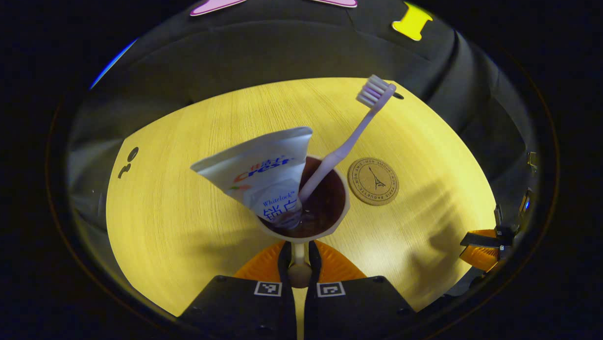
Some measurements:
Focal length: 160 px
Prompt: How far is the surface at (286, 170) from where the picture was taken (metres)?
Response: About 0.080 m

Prompt: Work out how far the surface at (191, 114) is from the camera's viewpoint. Use metres.
Response: About 0.327 m

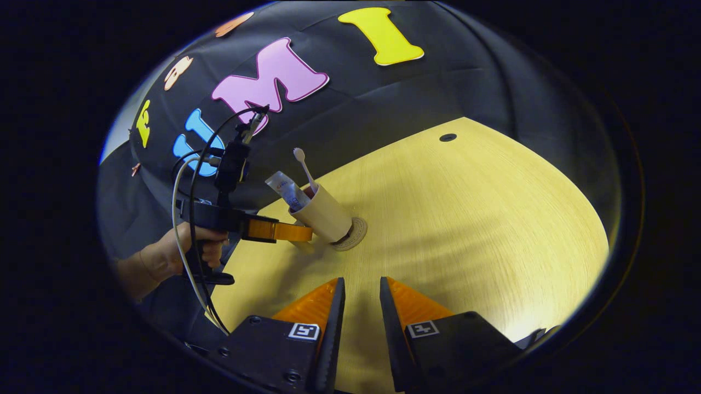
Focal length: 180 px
Prompt: How far is the surface at (305, 92) from where the picture was taken (metres)?
Response: About 0.429 m

Prompt: Work out how far the coaster at (355, 232) is from the camera's viewpoint. Use metres.
Response: About 0.337 m

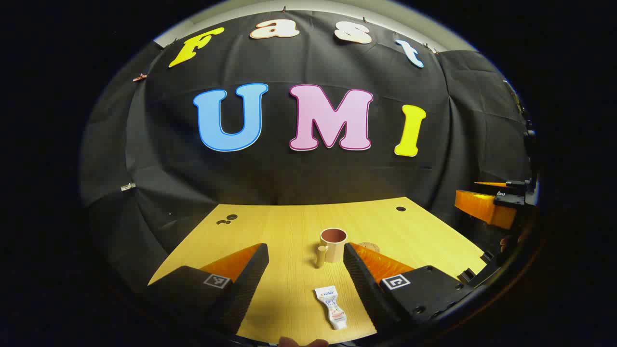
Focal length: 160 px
Prompt: How far is the cup at (333, 244) from where the picture was taken (metres)?
Response: About 0.374 m

Prompt: Work out how far the surface at (378, 268) is from the camera's viewpoint. Use metres.
Response: About 0.091 m

